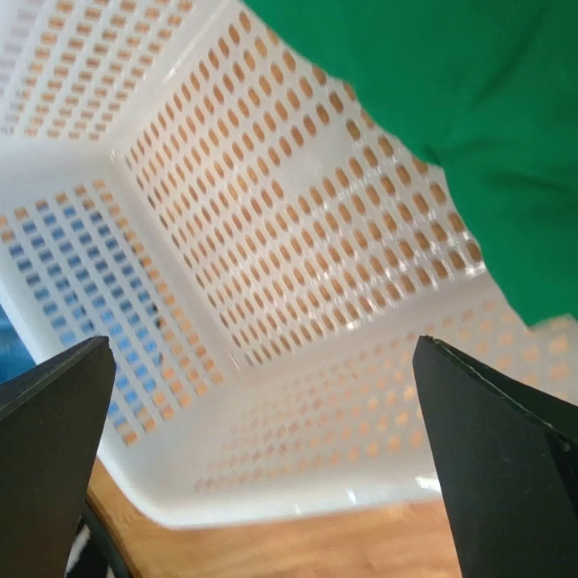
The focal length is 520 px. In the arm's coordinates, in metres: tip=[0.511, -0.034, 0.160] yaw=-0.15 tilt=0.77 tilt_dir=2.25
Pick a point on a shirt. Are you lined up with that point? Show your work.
Shirt: pixel (553, 156)
Going straight down, the gripper lands at: (431, 233)
Gap right in the picture ≈ 0.047 m
Gap up in the picture ≈ 0.042 m
Picture right, in the arm's axes = (cos(yaw), sin(yaw)) = (cos(-0.15), sin(-0.15)) = (0.989, -0.149)
Picture up, in the arm's axes = (-sin(yaw), cos(yaw)) = (0.149, 0.989)
Move = gap right · picture right + gap up · picture up = 0.047 · (0.989, -0.149) + 0.042 · (0.149, 0.989) = (0.053, 0.035) m
Target = tip + move = (0.511, -0.034) + (0.053, 0.035) = (0.564, 0.001) m
Length of the move = √(0.053² + 0.035²) = 0.064 m
Lined up (within 0.02 m)? 0.064 ≥ 0.02, so no
